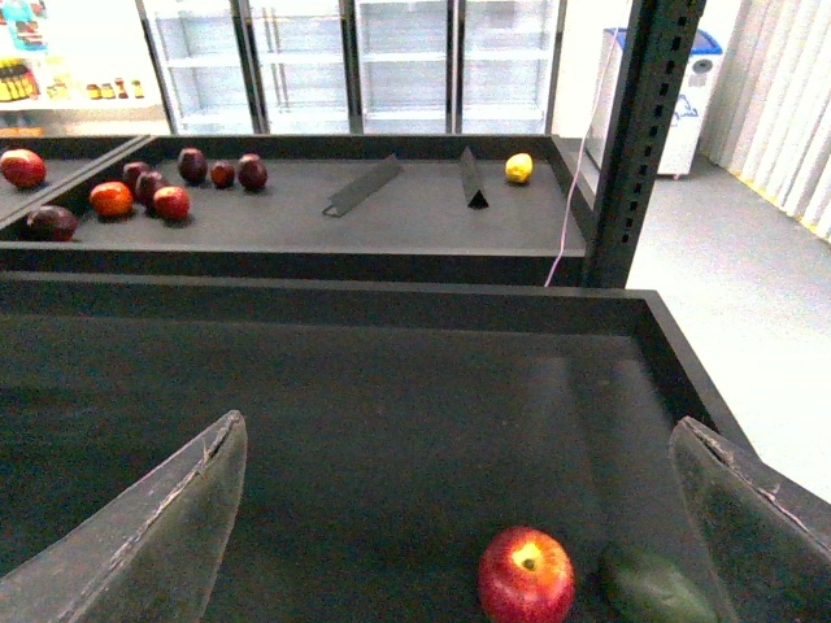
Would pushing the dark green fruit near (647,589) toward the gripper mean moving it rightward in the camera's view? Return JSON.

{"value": "no"}

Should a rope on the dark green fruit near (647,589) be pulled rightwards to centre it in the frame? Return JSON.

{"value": "no"}

